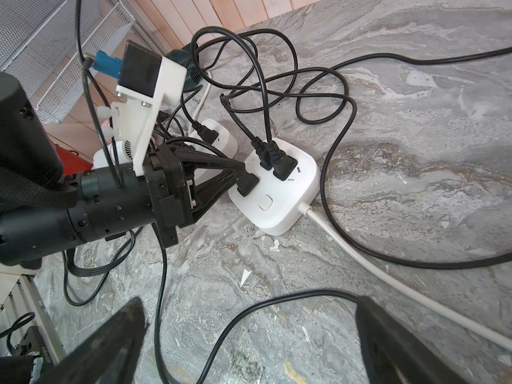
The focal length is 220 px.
Looking at the gripper, is the black plug at (x=282, y=161) off to its left or its right?
A: left B: right
B: right
Along the gripper's pointing direction, how far is the fingertip plane from the black plug at (x=282, y=161)?
A: 4 in B: 15 in C: 10 in D: 7 in
D: 7 in
